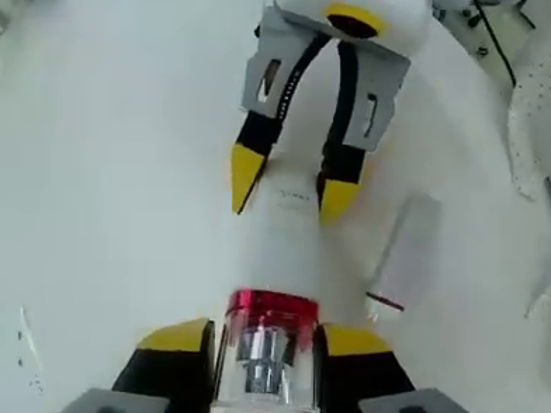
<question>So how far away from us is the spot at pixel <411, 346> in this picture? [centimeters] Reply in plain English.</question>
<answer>Depth: 20.3 centimeters.</answer>
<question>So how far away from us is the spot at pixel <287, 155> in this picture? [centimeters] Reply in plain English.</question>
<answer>Depth: 23.8 centimeters.</answer>
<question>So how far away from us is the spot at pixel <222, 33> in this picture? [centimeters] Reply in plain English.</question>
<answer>Depth: 27.2 centimeters.</answer>
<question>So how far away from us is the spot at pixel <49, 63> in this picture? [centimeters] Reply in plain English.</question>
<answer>Depth: 27.8 centimeters.</answer>
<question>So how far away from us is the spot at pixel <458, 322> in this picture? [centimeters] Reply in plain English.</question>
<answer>Depth: 20.5 centimeters.</answer>
